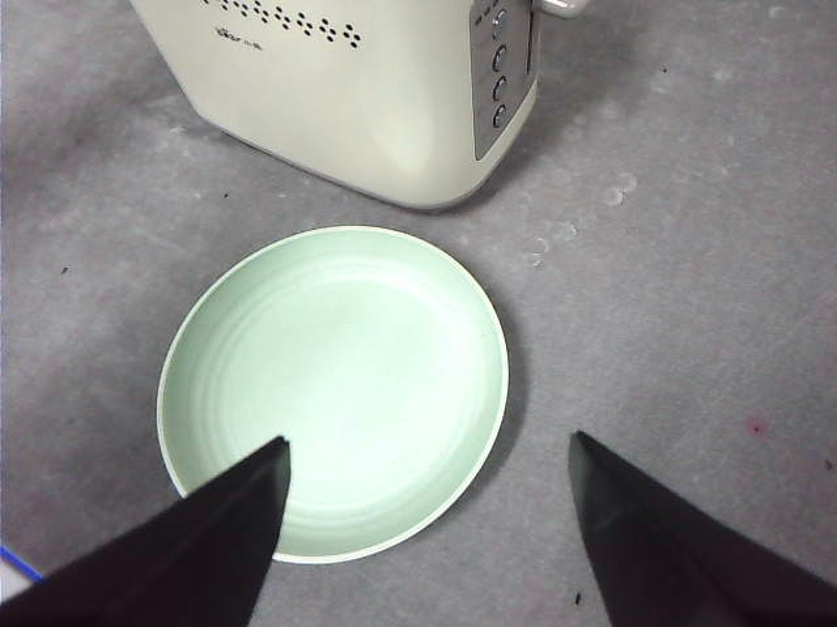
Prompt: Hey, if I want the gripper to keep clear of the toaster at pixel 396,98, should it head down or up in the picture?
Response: Down

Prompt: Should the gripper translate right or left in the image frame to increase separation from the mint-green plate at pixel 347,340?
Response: Right

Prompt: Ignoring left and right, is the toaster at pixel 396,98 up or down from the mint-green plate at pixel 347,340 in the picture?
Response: Up

